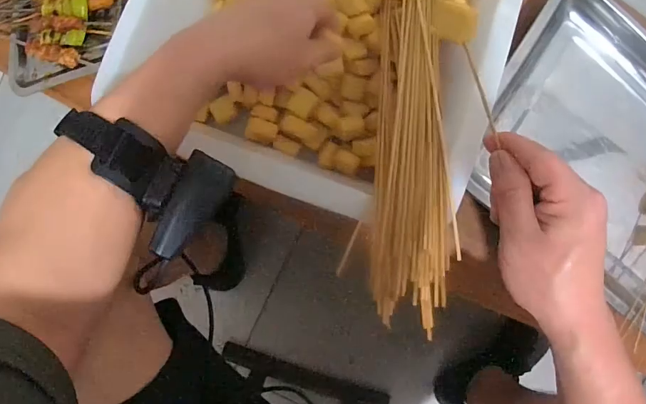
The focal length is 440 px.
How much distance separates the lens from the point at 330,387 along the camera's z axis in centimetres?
73.8

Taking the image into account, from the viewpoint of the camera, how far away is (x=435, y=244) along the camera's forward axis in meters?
0.312

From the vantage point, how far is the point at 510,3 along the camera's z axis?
32.5 cm

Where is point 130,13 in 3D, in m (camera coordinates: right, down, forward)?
(-0.173, -0.164, 0.334)

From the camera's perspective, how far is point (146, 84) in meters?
0.247

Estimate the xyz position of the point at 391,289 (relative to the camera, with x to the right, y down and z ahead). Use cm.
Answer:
(4.7, 6.0, 29.6)

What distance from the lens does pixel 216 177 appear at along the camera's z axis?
0.901 ft

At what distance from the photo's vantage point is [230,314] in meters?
0.768

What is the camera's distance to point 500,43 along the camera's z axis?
1.073 feet

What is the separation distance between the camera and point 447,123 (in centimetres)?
33.5

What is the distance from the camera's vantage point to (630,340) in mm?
380
